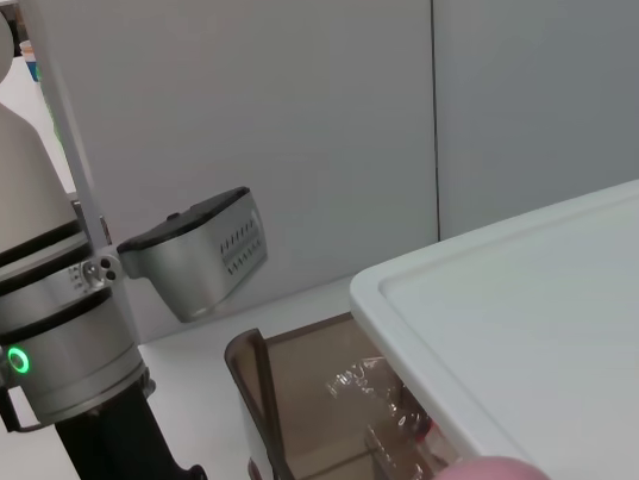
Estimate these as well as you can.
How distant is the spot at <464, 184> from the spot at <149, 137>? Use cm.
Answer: ~33.7 cm.
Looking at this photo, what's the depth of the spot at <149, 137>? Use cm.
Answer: ~64.5 cm.
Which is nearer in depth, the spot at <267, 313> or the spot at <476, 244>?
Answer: The spot at <476, 244>.
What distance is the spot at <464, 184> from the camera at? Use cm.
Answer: ~78.8 cm.
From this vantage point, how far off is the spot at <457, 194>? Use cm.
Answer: ~80.3 cm.
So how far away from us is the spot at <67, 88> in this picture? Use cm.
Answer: ~59.6 cm.
